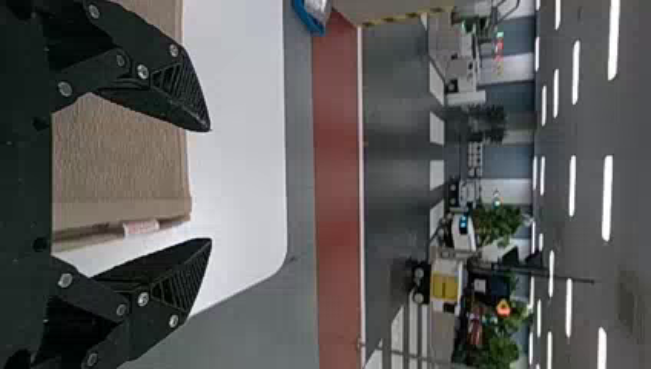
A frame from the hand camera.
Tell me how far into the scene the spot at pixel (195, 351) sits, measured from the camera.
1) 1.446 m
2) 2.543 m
1
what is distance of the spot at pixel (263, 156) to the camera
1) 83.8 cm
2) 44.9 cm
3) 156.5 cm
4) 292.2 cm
2
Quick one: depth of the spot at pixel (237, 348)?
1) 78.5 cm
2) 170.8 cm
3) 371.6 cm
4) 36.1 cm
2
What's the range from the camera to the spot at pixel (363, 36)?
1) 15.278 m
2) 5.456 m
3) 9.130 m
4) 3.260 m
4
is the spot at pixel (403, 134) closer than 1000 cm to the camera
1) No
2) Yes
2
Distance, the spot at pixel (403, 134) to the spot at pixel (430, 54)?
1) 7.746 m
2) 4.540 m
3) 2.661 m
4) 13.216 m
3
